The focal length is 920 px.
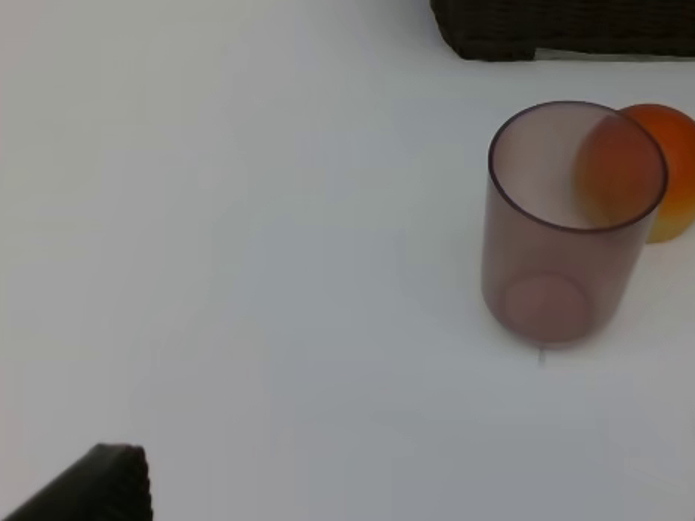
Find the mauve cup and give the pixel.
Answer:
(568, 225)

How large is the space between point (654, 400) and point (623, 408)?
0.015m

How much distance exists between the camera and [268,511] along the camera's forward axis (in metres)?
0.390

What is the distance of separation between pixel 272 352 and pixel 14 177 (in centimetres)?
18.0

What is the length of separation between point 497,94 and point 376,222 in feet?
0.368

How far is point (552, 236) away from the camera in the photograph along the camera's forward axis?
34.4 centimetres

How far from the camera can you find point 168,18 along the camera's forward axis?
56.3cm

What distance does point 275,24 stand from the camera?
0.556m

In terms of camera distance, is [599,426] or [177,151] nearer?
[599,426]

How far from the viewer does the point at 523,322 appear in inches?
16.06

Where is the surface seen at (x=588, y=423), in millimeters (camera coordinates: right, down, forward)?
(106, 72, 403)

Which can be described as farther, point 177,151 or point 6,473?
point 177,151

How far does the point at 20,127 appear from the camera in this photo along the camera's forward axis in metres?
0.519

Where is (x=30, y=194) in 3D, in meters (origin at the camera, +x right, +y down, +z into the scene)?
(-0.165, -0.035, 0.492)

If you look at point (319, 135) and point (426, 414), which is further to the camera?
point (319, 135)

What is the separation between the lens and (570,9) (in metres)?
0.483

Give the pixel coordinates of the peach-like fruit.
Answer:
[677, 166]

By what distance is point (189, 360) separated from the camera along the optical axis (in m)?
0.432

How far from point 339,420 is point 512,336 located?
91mm
